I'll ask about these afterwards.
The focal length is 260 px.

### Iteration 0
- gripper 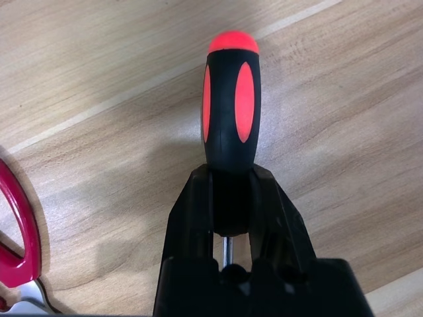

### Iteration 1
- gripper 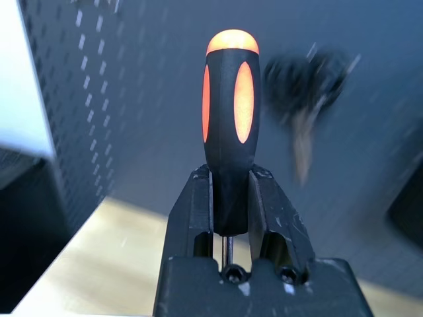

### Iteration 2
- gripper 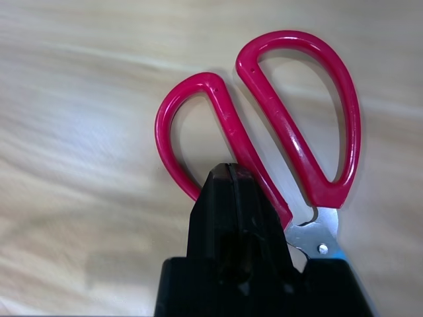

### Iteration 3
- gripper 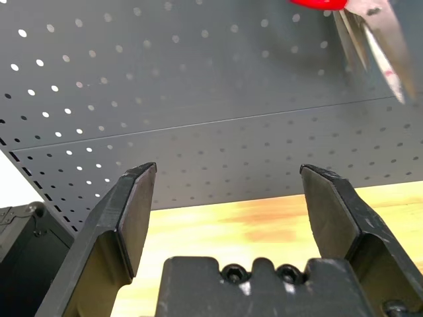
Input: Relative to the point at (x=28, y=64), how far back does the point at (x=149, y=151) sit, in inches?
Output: 2.1 in
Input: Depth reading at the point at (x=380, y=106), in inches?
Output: 9.7 in
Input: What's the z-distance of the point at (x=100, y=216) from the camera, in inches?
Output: 3.2 in
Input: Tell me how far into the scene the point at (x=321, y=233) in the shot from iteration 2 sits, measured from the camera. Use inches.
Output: 4.0 in
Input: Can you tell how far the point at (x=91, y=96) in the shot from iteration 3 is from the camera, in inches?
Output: 9.5 in
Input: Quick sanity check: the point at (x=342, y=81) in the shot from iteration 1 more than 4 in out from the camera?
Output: Yes
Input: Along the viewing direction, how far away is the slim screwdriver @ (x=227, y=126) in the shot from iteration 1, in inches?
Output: 4.3 in
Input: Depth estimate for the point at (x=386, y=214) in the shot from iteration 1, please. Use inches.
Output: 12.7 in
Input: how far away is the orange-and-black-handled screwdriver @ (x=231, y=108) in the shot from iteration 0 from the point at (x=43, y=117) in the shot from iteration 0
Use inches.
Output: 3.6 in
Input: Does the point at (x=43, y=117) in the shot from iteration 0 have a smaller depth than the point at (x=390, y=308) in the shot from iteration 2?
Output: No
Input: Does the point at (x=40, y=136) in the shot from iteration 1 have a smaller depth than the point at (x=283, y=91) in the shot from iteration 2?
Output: No
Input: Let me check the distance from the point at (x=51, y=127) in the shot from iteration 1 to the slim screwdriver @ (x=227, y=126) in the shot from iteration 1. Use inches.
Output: 14.2 in
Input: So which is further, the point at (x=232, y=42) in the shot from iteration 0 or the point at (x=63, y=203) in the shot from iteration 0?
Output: The point at (x=63, y=203) in the shot from iteration 0
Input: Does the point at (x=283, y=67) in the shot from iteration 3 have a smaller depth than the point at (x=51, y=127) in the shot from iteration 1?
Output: Yes
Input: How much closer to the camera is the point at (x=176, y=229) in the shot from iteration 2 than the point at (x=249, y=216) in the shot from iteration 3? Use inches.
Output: 7.6 in
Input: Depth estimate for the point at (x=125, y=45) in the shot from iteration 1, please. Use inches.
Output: 11.1 in
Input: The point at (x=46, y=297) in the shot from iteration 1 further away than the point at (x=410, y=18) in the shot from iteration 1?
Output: Yes
